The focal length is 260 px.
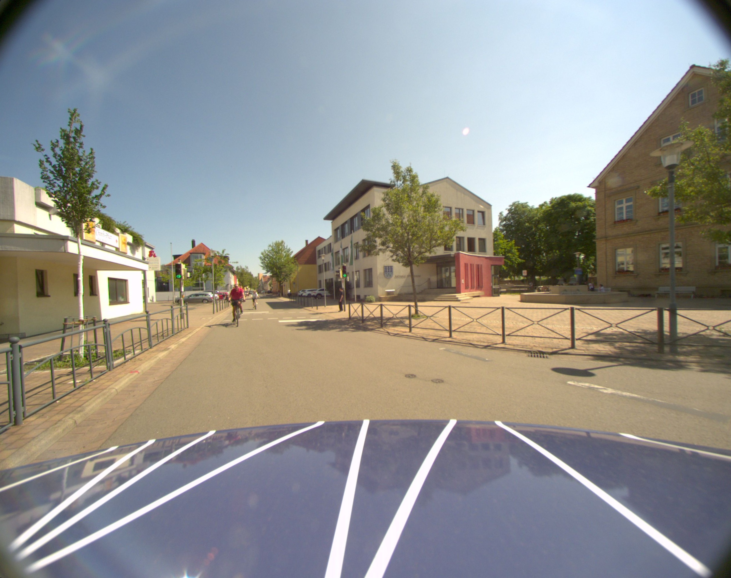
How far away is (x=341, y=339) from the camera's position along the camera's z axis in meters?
8.93

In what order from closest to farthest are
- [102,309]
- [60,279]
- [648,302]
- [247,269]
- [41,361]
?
[41,361]
[60,279]
[102,309]
[648,302]
[247,269]

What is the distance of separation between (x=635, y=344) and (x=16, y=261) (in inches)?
750

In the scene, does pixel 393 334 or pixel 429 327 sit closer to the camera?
pixel 393 334

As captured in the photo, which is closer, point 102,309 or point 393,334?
point 393,334

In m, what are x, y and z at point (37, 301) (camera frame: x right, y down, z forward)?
(-11.83, 0.34, 9.22)

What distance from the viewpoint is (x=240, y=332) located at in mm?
10375

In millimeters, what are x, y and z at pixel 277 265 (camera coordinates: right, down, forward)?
(-17740, -5199, 50639)

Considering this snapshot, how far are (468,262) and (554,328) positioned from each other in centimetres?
1659

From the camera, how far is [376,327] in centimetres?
1111

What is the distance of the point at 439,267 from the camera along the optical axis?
28217 mm

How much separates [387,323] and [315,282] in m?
47.8

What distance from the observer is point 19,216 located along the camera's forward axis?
8534 mm

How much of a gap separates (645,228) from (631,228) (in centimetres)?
84

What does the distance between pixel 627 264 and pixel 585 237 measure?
14.9 meters

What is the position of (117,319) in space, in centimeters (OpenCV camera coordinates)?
(-1438, 161, 1477)

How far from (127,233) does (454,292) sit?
82.2 feet

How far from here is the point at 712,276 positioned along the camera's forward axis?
665 inches

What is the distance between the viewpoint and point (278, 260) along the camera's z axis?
50441mm

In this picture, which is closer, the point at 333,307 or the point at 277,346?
the point at 277,346

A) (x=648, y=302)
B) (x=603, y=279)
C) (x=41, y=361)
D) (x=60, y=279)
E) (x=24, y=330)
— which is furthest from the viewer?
(x=603, y=279)

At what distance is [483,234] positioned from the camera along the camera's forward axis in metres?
30.8

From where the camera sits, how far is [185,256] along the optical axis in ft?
180
